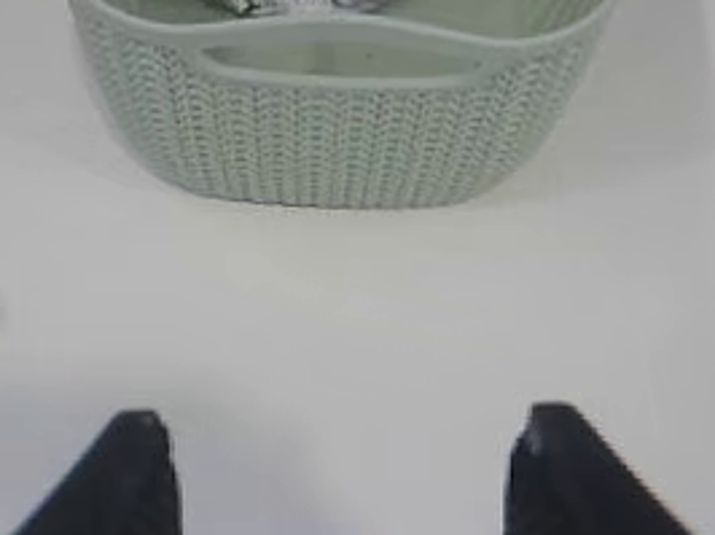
Give me the depth of the basket at (337, 130). Roughly is fine. Don't use digits.
Answer:
Thirty-five centimetres
Could you tell me how far apart the surface at (135, 528) and the basket at (337, 130) really are? Roughly is fine. Don't use digits.
Answer:
Twenty-six centimetres
Q: distance between the surface at (692, 184) and the surface at (119, 181)? Roughly is fine. Don't use digits.
Answer:
Eighteen centimetres
Are the camera and the surface at (692, 184) more than 20 centimetres apart? (yes/no)
Answer:
Yes
How far away from the viewer does the surface at (119, 181) sit? Roughly is fine. Don't use digits.
Answer:
Forty centimetres
If I'm looking through this camera, how far away is the surface at (197, 108)? Roughly is fine. Don't use digits.
Answer:
Thirty-four centimetres
Camera-to-surface at (73, 95) range? Roughly is fine. Don't use digits.
Answer:
Forty-two centimetres
